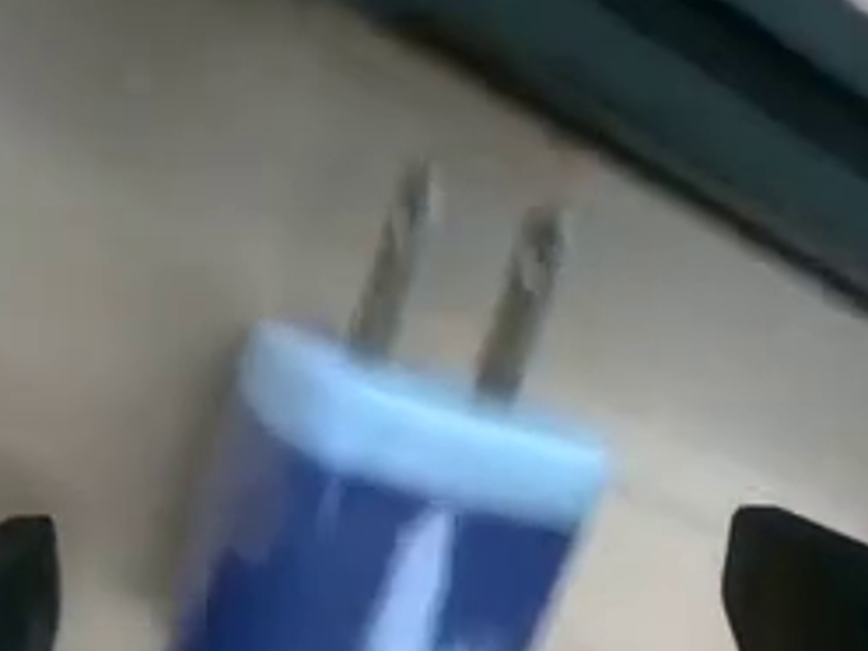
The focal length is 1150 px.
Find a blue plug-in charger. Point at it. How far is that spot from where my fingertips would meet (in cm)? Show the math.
Where the fingertips would meet: pixel (424, 575), depth ≈ 10.9 cm
Blue plug-in charger: pixel (407, 491), depth ≈ 8.7 cm
Forward = object depth − fingertip depth = 8.7 − 10.9 = -2.2 cm
Right of the fingertips ≈ -0.3 cm
Down from the fingertips ≈ -1.0 cm
Distance = √(forward² + right² + down²) = √((-2.2)² + (-0.3)² + (-1.0)²) = 2.4 cm
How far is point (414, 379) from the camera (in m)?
0.117
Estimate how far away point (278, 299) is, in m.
0.112
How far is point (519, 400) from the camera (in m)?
0.121
